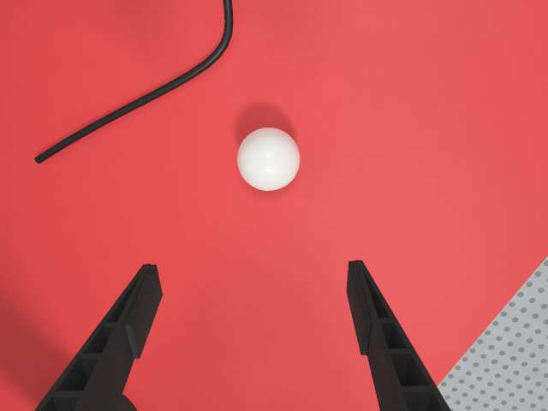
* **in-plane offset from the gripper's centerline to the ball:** Right: 0.4 cm; up: 0.4 cm.
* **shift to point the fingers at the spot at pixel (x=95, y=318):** Left: 14.5 cm; down: 15.8 cm.
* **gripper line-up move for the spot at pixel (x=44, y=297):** Left: 19.0 cm; down: 14.2 cm.
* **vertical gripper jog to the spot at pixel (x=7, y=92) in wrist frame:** Up: 2.5 cm.
